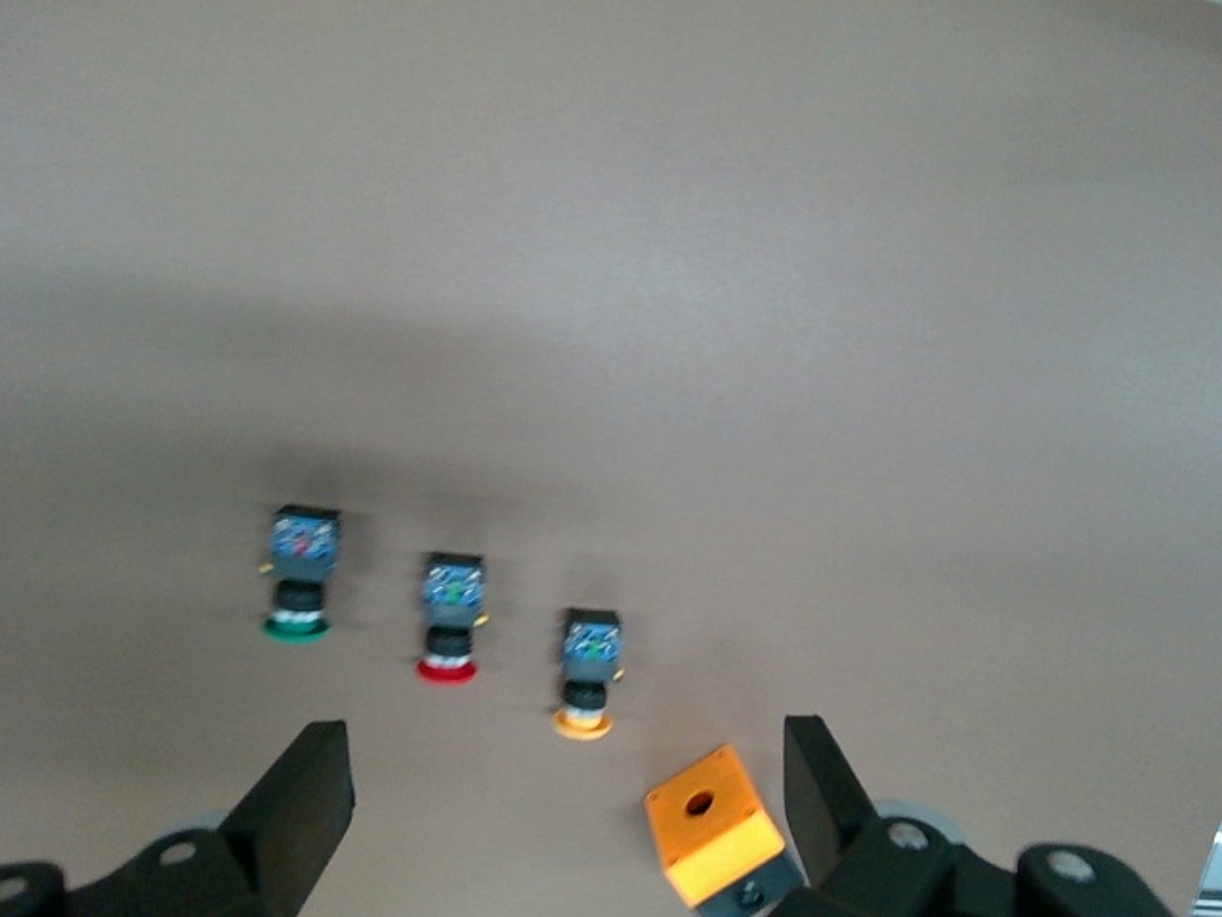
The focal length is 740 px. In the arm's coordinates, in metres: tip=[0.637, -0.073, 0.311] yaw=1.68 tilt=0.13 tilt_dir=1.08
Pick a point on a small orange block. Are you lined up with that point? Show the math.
Small orange block: at (715, 831)
Spot straight below the gripper: (539, 464)
Gap right in the picture ~ 0.100 m
Gap up in the picture ~ -0.223 m
Picture right, in the arm's axes = (cos(yaw), sin(yaw)) = (cos(1.68), sin(1.68)) = (-0.109, 0.994)
Picture up, in the arm's axes = (-sin(yaw), cos(yaw)) = (-0.994, -0.109)
Move = gap right * picture right + gap up * picture up = 0.100 * (-0.109, 0.994) + (-0.223) * (-0.994, -0.109) = (0.211, 0.124) m
Target = tip + move = (0.637, -0.073) + (0.211, 0.124) = (0.848, 0.051) m
Distance to move = sqrt(0.211**2 + 0.124**2) = 0.245 m
Lined up (within 0.02 m)? 0.245 >= 0.02, so no
